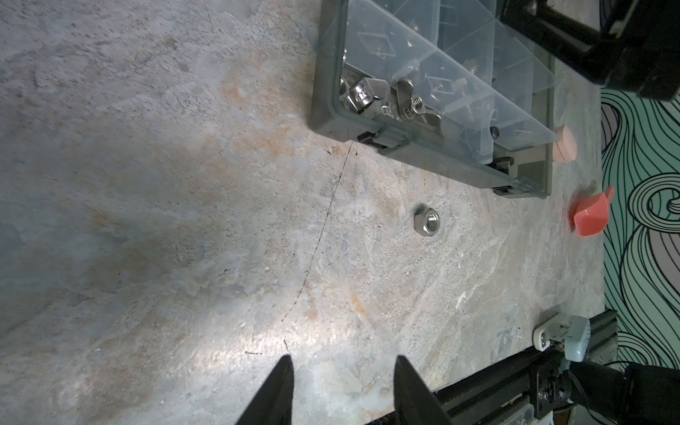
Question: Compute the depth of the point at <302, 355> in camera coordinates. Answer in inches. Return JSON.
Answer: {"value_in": 7.3}

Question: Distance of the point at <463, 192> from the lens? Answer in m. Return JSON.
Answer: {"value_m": 0.294}

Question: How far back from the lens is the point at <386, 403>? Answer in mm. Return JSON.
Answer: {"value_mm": 224}

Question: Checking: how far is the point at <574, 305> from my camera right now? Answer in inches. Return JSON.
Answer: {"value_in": 17.5}

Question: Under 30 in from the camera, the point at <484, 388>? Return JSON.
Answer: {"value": true}

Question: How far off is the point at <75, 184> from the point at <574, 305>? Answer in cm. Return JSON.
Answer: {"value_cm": 66.2}

